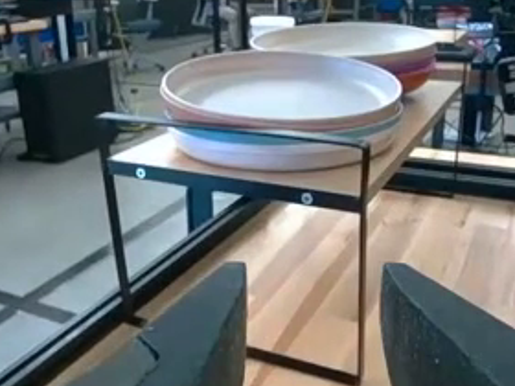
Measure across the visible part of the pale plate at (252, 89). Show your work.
True size ≈ 18.0 cm
Edge pixels: (163, 82), (398, 97)
Apparent size = √((398 − 163)² + (97 − 82)²) = 235 px
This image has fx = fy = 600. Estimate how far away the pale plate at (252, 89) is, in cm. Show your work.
Depth = focal length × true size ÷ apparent size = 600 × 18.0 ÷ 235 = 46.0 cm
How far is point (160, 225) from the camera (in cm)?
287.3
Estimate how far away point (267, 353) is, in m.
0.457
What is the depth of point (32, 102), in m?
3.671
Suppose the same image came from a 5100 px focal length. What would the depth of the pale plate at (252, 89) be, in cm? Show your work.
Depth = focal length × true size ÷ apparent size = 5100 × 18.0 ÷ 235 = 390.6 cm
